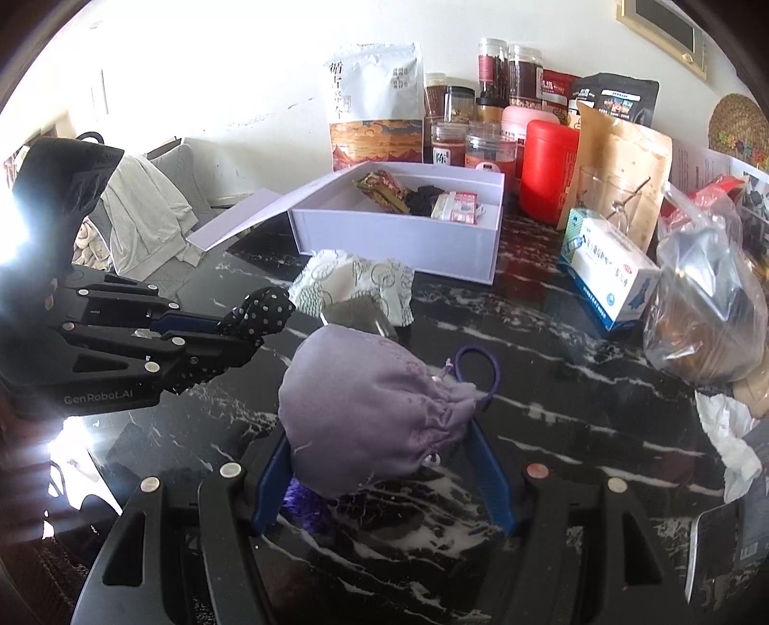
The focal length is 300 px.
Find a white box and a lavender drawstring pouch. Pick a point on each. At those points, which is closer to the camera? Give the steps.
White box: pixel (610, 269), depth ≈ 20.8 cm
Lavender drawstring pouch: pixel (364, 411), depth ≈ 8.6 cm
Compare the depths: 8.6 < 20.8
Closer to the camera: lavender drawstring pouch
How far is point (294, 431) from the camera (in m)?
0.086
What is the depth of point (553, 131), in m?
0.278
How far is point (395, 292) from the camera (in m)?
0.223
